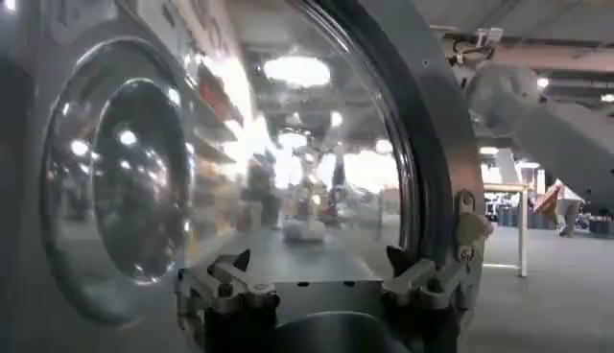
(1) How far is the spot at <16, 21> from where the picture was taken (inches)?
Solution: about 14.4 in
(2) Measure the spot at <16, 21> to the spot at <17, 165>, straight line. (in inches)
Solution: about 6.5 in
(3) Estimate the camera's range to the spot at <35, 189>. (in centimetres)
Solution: about 40.6 cm
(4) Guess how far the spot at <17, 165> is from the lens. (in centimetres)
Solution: about 37.7 cm
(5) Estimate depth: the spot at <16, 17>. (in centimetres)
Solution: about 36.6 cm
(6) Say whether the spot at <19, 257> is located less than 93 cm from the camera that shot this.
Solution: yes
